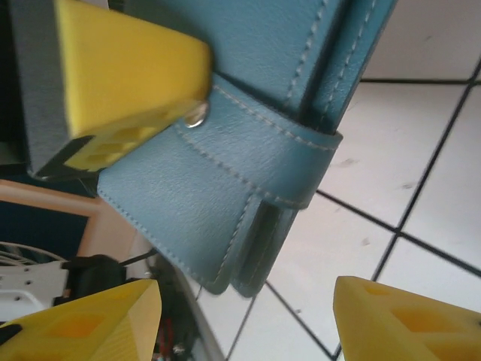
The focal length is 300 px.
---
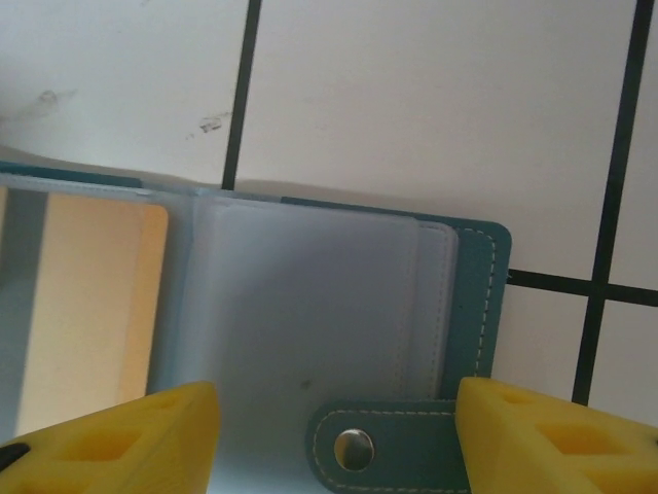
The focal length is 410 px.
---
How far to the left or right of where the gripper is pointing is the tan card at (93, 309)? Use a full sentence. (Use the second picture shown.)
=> Centering the tool tip on the tan card at (93, 309) calls for a sideways translation of 2.6 in left.
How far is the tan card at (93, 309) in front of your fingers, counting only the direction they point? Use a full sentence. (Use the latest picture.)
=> In the gripper's forward direction, the gap from the tips to the tan card at (93, 309) measures 0.8 in.
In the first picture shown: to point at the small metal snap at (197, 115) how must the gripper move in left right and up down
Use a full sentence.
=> Getting the TCP in line with the small metal snap at (197, 115) takes 0.5 in left and 2.1 in up.
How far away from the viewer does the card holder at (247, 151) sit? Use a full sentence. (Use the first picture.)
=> As far as I can tell, the card holder at (247, 151) is 3.0 in from the camera.
